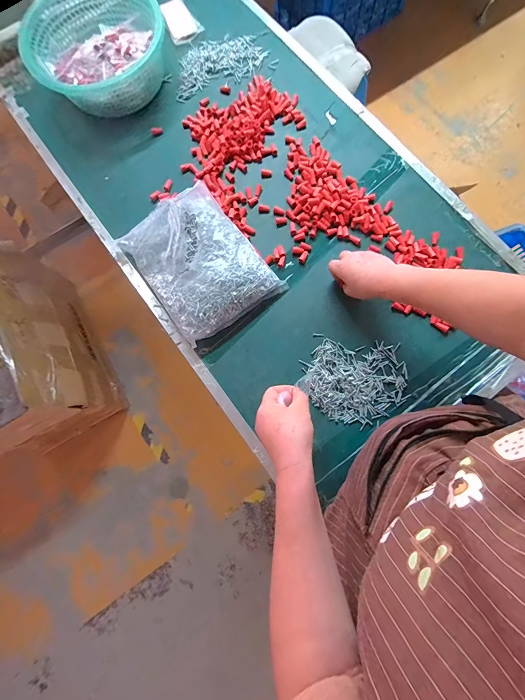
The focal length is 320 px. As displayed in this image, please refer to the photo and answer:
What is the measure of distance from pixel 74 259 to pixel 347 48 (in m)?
1.411

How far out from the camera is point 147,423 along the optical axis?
1316 mm

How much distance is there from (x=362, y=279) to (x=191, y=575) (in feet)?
4.204

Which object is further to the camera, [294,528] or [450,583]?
[294,528]

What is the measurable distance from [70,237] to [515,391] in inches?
69.11

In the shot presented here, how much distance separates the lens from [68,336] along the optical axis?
1099mm

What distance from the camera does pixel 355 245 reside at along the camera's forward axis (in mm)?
601

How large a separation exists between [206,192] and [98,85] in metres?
0.302

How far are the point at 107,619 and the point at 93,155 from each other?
146.5cm

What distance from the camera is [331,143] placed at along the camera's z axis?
64.5cm

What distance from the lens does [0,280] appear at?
3.259 feet

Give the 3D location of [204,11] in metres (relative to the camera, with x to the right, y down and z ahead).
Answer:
(-0.137, -0.807, 0.726)

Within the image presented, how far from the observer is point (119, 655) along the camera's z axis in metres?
1.165

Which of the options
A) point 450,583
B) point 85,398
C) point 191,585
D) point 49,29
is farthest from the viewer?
point 191,585

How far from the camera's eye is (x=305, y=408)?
0.418 meters

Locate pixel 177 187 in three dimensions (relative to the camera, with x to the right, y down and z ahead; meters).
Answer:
(-0.174, -0.338, 0.654)

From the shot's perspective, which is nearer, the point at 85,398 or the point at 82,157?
the point at 82,157

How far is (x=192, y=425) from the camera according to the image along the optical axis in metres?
1.295

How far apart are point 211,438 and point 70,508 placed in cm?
59.7

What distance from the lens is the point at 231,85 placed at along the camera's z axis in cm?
68.2

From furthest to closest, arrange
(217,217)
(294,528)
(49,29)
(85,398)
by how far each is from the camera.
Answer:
(85,398) → (49,29) → (217,217) → (294,528)

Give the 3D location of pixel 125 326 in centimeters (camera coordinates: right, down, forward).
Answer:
(-57.9, -10.3, 138.6)

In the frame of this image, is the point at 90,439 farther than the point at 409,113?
No
